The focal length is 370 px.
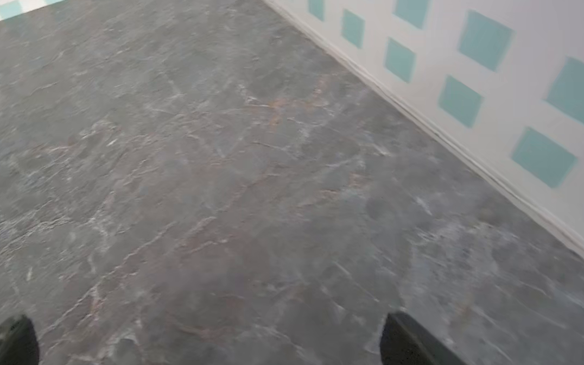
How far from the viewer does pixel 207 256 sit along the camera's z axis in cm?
20.6

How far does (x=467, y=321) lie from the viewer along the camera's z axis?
198 mm

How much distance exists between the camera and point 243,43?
32.8 cm

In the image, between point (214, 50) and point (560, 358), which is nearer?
point (560, 358)

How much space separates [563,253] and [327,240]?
112 millimetres

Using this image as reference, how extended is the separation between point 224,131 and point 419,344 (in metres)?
0.20

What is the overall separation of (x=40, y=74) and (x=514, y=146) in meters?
0.39

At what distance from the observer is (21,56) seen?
0.31 metres

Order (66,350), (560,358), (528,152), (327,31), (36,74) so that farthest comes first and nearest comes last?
(327,31), (36,74), (528,152), (560,358), (66,350)

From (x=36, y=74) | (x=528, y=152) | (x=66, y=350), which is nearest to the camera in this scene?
(x=66, y=350)

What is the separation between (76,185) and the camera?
22.8 cm

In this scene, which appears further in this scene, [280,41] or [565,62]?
[280,41]

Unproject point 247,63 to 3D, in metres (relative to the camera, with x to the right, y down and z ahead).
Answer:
(-0.040, -0.098, 0.310)

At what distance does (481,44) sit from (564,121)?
0.06 metres

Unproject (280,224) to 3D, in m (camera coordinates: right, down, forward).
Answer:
(-0.009, 0.022, 0.221)

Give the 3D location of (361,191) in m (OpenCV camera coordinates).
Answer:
(0.039, 0.003, 0.237)

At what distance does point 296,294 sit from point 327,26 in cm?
28.8

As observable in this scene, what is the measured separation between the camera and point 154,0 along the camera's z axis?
380 mm

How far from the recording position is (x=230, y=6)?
1.213ft

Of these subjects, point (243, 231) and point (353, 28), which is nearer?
point (243, 231)

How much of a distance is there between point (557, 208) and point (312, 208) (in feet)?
0.53

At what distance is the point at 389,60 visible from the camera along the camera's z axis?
0.34m

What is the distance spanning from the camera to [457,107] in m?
0.31
